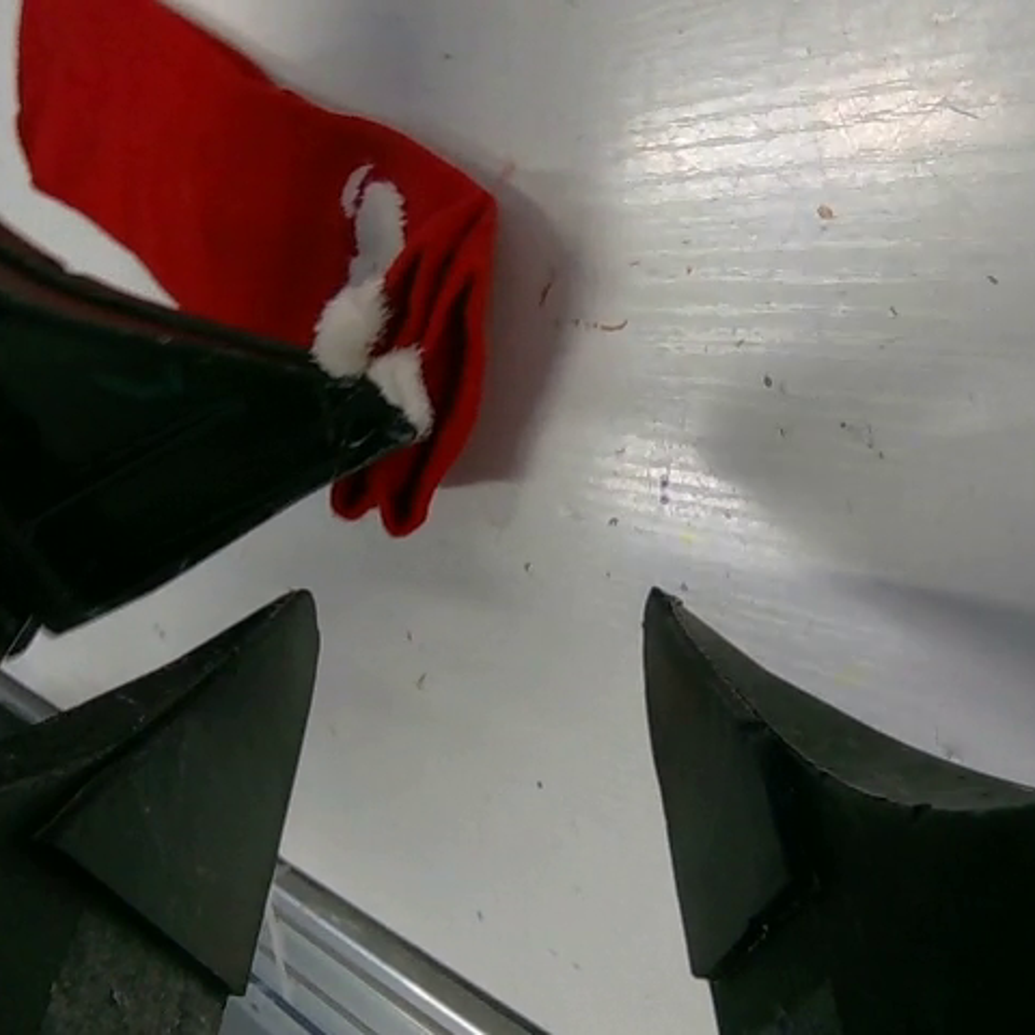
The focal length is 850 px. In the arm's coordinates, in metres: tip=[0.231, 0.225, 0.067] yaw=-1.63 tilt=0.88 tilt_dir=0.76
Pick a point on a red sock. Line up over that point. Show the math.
Red sock: at (290, 221)
Where the gripper would land: (650, 538)
Gap right in the image ≈ -0.110 m
Gap up in the image ≈ 0.069 m
Image right, in the arm's axes = (cos(yaw), sin(yaw)) = (cos(-1.63), sin(-1.63)) = (-0.059, -0.998)
Image up, in the arm's axes = (-sin(yaw), cos(yaw)) = (0.998, -0.059)
Move = gap right × image right + gap up × image up = -0.110 × (-0.059, -0.998) + 0.069 × (0.998, -0.059) = (0.075, 0.106) m
Goal = tip + move = (0.231, 0.225) + (0.075, 0.106) = (0.306, 0.331) m
Distance to move = √(0.075² + 0.106²) = 0.130 m
Lined up before the move (within 0.02 m)? 0.130 ≥ 0.02, so no
